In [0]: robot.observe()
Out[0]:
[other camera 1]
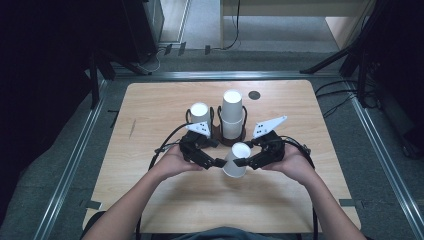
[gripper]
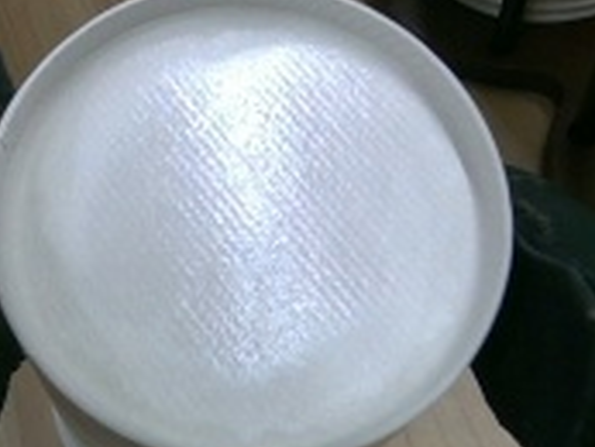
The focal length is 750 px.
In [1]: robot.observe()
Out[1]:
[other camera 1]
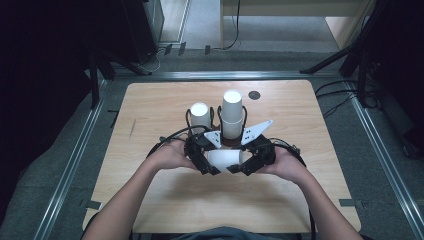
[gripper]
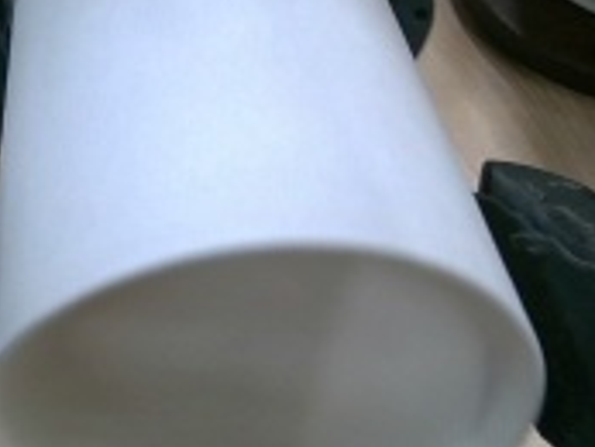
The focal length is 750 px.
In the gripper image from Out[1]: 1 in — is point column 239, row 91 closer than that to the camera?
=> No
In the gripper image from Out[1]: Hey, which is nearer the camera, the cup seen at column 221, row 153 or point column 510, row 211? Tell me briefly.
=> Looks like the cup seen at column 221, row 153.
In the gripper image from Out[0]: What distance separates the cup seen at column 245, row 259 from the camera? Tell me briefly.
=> That's 3.0 in.
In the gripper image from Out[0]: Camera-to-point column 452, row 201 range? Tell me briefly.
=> About 3.3 in.
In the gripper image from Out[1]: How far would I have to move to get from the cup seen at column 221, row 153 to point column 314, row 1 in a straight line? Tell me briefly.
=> About 1.0 in.
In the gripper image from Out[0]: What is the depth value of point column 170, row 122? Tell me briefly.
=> It's about 3.2 in away.
